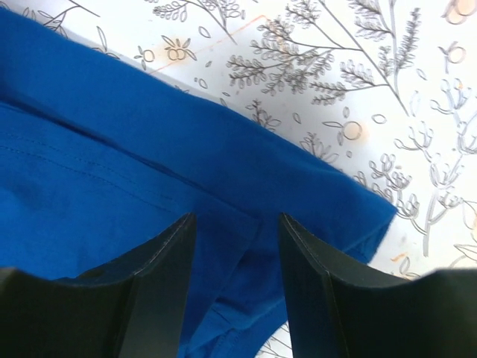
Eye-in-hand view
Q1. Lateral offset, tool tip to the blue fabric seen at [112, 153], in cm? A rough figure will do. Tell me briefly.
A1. Laterally, the blue fabric seen at [112, 153] lies away from the gripper tips by 6cm left.

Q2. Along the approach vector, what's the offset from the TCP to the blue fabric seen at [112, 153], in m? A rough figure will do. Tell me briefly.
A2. The axial distance from the jaws to the blue fabric seen at [112, 153] is 0.03m.

